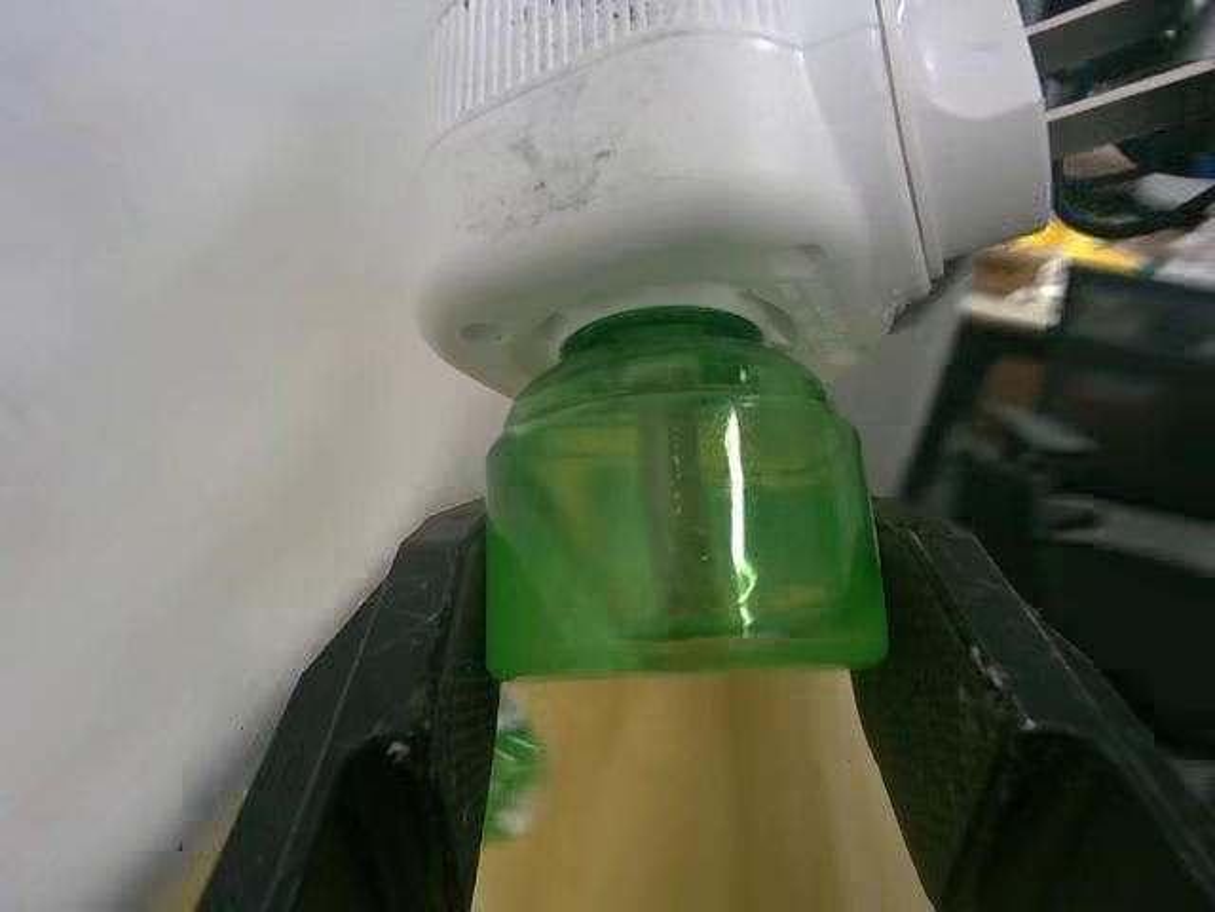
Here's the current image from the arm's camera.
* **the green liquid bottle grasp width (centimetres):** 4
